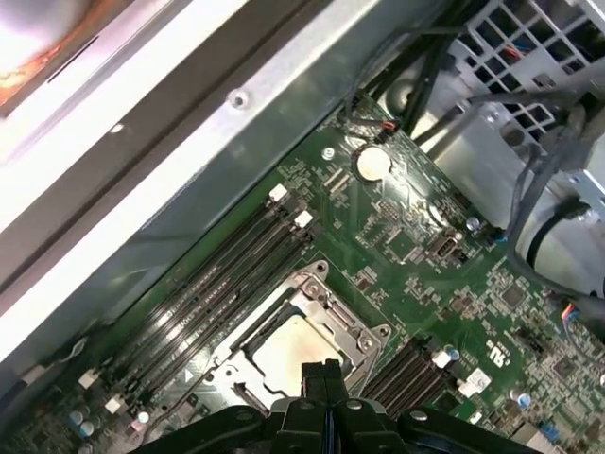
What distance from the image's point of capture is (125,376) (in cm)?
21.7

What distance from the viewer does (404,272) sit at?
0.763 feet

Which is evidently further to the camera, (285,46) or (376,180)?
(376,180)

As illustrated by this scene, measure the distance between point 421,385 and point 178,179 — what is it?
0.682 ft

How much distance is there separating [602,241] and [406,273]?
0.478 feet

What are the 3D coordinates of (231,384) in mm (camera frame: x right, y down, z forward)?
(-41, 91, 221)

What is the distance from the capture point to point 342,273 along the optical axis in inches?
9.06

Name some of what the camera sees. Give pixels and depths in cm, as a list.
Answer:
- cpu (288,349): 22.0 cm

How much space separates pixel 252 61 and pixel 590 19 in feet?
0.56

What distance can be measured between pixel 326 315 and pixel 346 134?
0.361 ft

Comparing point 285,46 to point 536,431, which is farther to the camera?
point 536,431

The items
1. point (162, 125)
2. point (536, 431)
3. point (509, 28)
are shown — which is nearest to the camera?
point (162, 125)

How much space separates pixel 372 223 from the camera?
23.1 cm

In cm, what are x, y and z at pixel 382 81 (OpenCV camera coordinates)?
(5.4, -9.8, 24.6)

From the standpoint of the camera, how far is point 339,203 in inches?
9.06

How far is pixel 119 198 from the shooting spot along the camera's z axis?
7.6 cm

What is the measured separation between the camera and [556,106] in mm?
207

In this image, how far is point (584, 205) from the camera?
24.5cm
